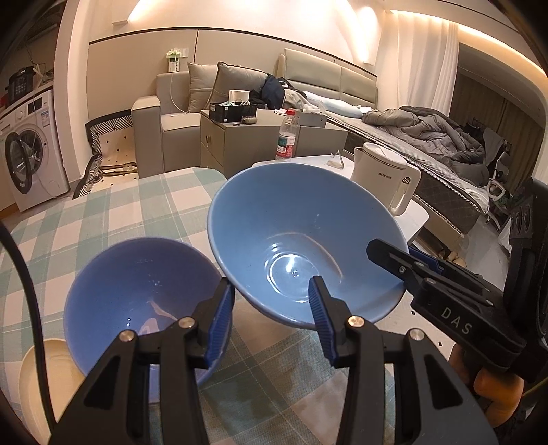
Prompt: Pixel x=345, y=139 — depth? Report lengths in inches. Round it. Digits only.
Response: 43

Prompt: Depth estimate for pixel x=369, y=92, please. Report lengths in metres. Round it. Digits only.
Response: 2.49

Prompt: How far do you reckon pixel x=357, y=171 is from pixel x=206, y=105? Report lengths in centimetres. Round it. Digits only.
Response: 149

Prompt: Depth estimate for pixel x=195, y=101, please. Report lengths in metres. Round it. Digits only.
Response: 1.44

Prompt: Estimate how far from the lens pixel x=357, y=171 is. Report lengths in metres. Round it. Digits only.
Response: 0.52

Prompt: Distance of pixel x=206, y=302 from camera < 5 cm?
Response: nope

